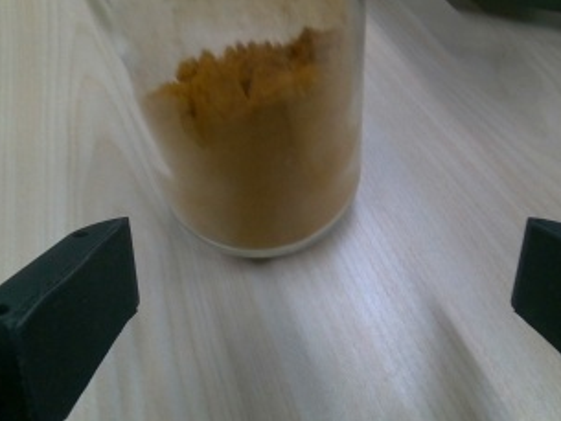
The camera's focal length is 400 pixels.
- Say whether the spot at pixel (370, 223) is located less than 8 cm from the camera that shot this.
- No
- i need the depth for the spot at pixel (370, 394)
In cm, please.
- 12.5 cm
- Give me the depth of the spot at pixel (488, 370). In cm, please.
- 12.7 cm
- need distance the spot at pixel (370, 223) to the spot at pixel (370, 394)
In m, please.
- 0.062 m
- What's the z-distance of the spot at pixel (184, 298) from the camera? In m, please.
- 0.144 m
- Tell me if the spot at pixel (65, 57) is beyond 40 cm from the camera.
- No
